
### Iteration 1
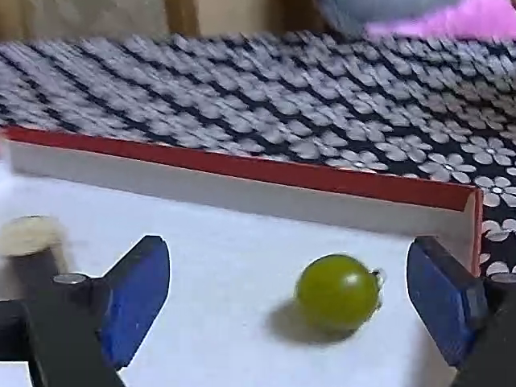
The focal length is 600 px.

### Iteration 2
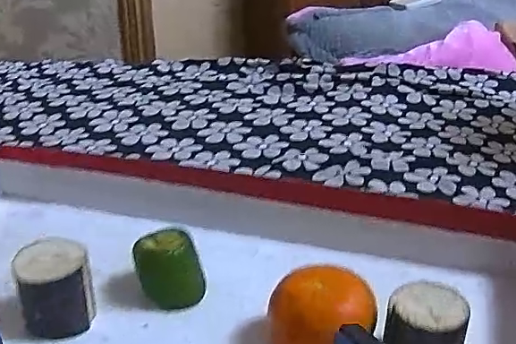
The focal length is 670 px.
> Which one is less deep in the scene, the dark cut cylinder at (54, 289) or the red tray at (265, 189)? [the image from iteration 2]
the dark cut cylinder
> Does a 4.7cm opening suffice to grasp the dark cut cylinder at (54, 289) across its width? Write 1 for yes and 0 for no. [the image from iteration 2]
1
